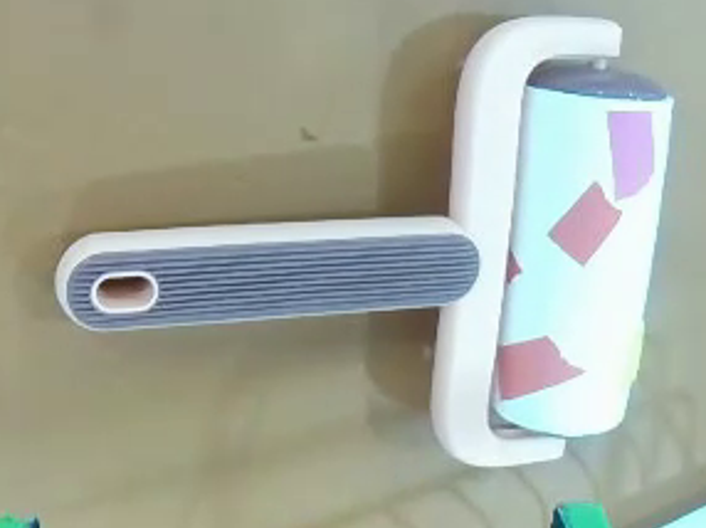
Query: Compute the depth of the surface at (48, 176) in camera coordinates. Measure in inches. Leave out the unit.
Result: 8.5
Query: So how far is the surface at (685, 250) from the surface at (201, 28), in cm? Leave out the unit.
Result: 19.4
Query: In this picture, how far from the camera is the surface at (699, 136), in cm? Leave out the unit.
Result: 30.2
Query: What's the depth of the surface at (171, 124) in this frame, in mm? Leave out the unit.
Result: 225
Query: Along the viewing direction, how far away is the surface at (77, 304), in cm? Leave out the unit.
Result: 20.9
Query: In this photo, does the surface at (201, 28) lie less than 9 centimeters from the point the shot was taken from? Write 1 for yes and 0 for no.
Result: 0
